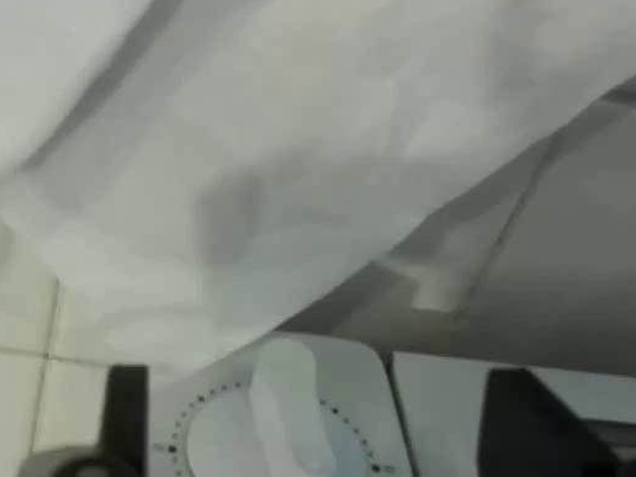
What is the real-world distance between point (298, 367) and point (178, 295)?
0.036 m

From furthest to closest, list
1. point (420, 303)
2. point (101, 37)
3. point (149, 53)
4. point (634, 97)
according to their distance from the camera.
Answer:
point (420, 303), point (634, 97), point (149, 53), point (101, 37)

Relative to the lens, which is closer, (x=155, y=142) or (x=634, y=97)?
(x=155, y=142)

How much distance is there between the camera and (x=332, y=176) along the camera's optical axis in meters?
0.209

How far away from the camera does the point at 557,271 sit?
0.258 m

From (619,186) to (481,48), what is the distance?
62 mm

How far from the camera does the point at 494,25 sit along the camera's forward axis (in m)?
0.204

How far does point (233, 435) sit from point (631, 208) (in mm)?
120

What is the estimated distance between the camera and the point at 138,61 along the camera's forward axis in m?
0.201

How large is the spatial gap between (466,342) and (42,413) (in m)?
0.129

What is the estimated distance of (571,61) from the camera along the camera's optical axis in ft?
0.670

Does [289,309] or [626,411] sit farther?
[626,411]

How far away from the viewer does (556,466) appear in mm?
147

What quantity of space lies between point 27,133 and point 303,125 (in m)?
0.063

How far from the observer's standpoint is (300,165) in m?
0.209

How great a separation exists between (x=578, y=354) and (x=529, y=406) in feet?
0.414

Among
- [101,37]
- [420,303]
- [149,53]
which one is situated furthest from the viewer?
[420,303]

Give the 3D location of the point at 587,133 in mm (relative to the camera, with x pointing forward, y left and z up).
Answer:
(234, -63, 24)

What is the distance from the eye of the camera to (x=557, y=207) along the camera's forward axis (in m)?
0.245

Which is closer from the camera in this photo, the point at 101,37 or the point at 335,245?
the point at 101,37

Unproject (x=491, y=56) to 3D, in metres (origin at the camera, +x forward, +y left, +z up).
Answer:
(0.205, -0.035, 0.038)

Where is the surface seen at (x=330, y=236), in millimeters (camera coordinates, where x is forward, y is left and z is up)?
(211, -2, 0)

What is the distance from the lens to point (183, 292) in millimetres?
217
